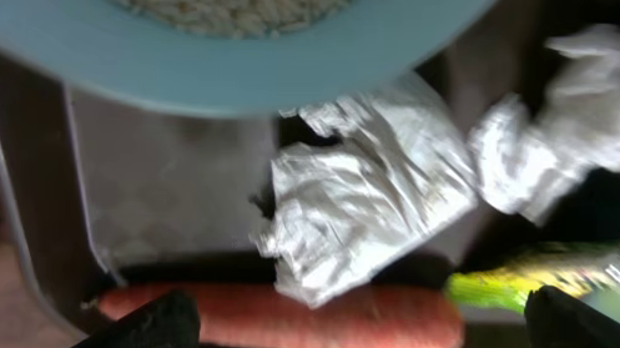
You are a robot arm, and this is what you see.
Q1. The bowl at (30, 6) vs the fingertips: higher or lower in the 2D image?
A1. higher

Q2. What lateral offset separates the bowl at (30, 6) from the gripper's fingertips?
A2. left: 5.6 cm

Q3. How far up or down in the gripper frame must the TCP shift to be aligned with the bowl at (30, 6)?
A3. up: 6.6 cm

